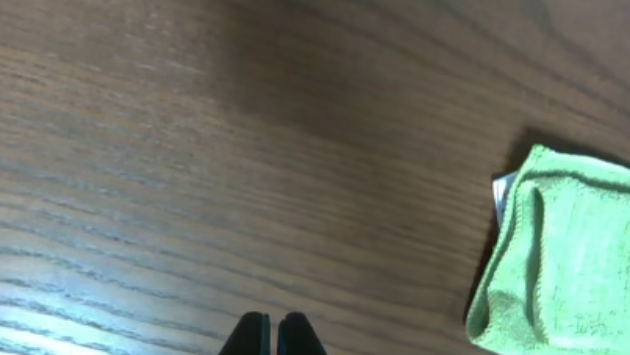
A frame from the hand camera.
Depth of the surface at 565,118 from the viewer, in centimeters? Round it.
~29 centimeters
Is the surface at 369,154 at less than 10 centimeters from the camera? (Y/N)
N
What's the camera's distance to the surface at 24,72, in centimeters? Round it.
~21 centimeters
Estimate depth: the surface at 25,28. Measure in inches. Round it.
~8 inches
